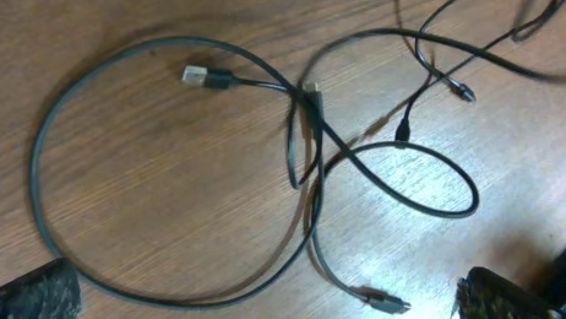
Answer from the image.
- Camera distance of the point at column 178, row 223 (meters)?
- 0.250 m.
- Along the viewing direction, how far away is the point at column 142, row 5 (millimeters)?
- 230 mm.
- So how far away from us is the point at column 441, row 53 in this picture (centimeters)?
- 34.0 cm.
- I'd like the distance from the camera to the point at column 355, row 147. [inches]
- 12.1 in.
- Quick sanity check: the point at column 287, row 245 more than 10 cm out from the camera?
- Yep.
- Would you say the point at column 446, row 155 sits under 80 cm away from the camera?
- Yep.
